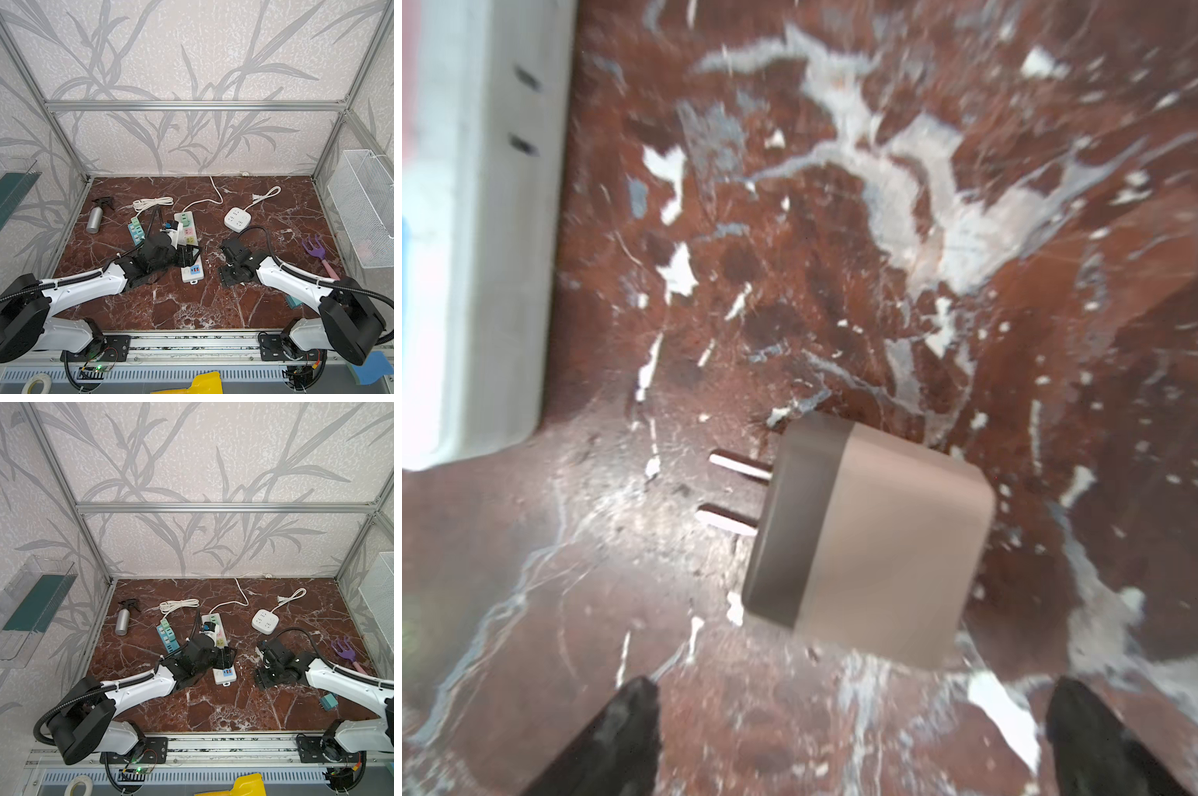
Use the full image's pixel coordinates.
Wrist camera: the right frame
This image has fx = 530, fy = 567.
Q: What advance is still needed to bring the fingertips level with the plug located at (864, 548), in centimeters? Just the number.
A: 2.1
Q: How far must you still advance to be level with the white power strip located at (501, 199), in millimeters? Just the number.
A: 60
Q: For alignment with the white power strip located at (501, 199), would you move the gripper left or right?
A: left
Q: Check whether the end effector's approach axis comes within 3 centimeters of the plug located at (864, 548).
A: yep
